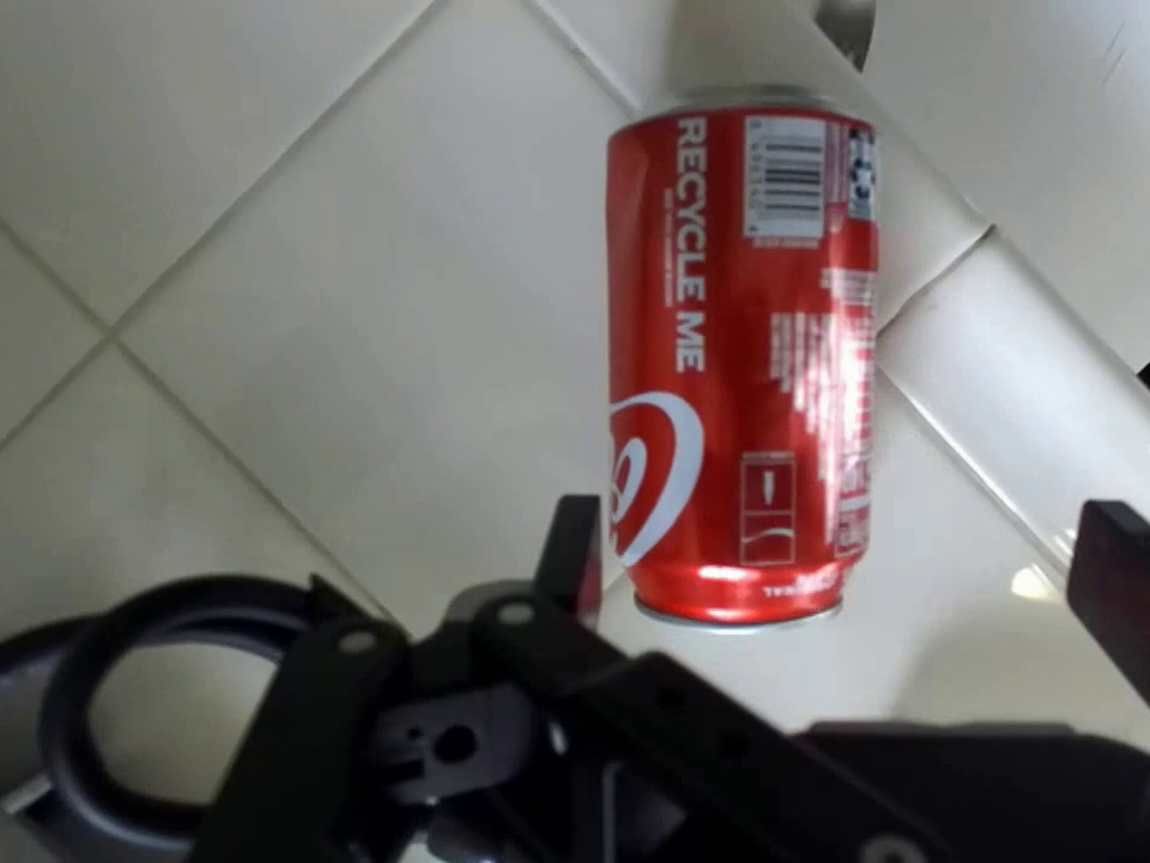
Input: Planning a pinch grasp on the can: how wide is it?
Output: In reality, the can is 6.2 centimeters wide.
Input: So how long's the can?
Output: The estimate for the length of the can is 11.4 centimeters.
